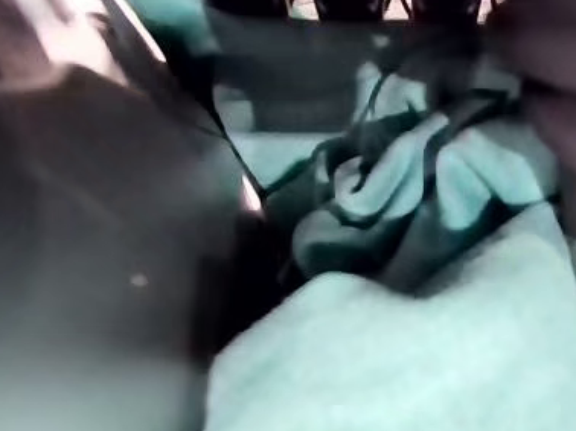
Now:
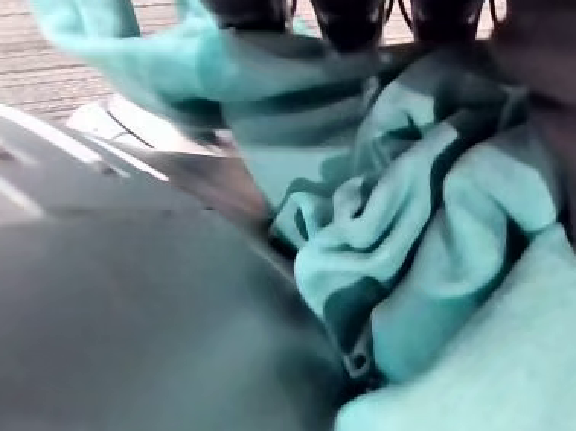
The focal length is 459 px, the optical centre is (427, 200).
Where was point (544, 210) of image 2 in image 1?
moved
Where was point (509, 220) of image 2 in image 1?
moved
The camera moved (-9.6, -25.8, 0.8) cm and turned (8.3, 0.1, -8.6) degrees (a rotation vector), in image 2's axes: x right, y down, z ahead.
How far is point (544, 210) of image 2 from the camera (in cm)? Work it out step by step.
In image 1: it moved, so can't triangulate
Depth ≈ 6.6 cm
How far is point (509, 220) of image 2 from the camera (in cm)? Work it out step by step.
In image 1: it moved, so can't triangulate
Depth ≈ 6.9 cm
